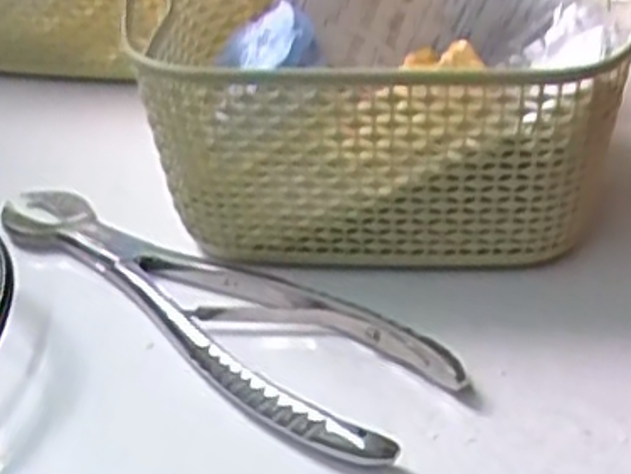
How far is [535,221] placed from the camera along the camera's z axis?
1.075 feet

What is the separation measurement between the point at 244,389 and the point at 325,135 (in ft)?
0.27

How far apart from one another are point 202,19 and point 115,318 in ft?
0.41

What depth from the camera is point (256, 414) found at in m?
0.30

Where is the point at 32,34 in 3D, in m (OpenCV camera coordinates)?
(-0.131, -0.094, 0.463)

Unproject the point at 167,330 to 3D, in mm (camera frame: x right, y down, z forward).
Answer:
(-49, 31, 329)

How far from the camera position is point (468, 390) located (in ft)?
0.99

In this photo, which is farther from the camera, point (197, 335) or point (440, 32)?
point (440, 32)

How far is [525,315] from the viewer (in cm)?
33.0

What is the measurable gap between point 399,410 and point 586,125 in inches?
4.23

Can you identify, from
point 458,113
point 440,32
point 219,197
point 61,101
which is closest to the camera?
point 458,113

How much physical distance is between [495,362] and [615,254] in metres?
0.07

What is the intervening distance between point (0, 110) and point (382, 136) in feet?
0.77

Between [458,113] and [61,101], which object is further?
[61,101]

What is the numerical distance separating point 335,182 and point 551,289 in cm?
8.5

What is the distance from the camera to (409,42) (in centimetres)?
40.7

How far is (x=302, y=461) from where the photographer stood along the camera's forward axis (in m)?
0.29

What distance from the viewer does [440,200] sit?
32.3cm

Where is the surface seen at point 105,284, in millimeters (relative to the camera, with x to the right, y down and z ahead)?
(-75, 17, 354)

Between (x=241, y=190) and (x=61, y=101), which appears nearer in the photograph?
(x=241, y=190)

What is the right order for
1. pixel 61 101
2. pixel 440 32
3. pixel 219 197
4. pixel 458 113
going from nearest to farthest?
1. pixel 458 113
2. pixel 219 197
3. pixel 440 32
4. pixel 61 101

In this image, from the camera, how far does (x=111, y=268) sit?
0.35 meters

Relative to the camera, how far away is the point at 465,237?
33.3 centimetres
